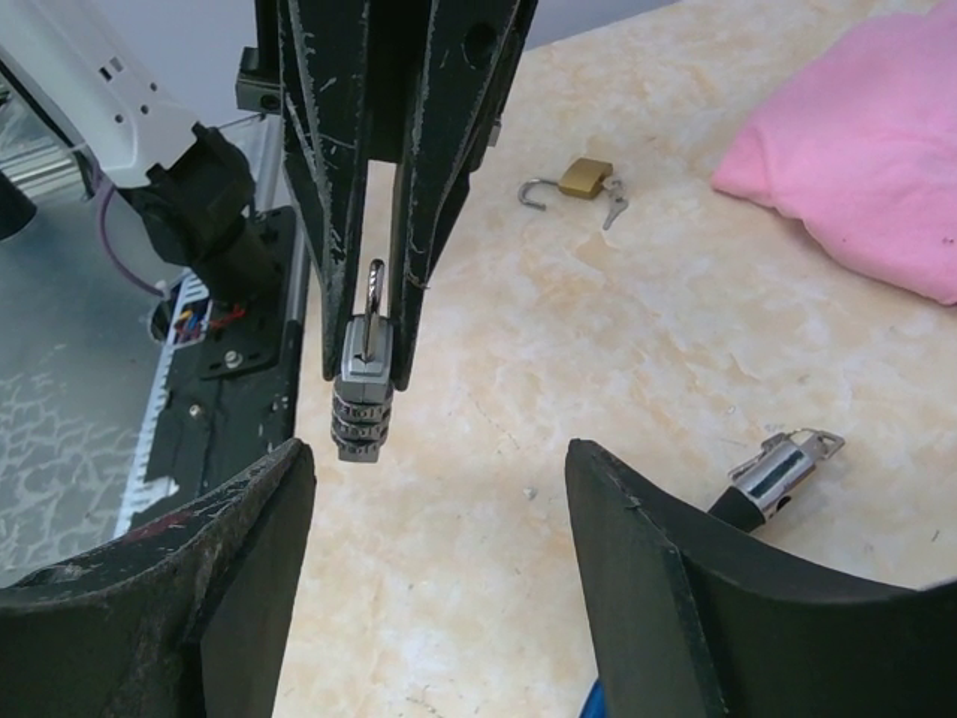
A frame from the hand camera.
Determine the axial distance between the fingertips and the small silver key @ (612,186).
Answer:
37.2 centimetres
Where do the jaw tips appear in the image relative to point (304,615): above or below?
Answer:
above
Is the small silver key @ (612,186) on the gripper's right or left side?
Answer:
right
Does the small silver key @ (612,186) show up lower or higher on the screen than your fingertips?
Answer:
higher
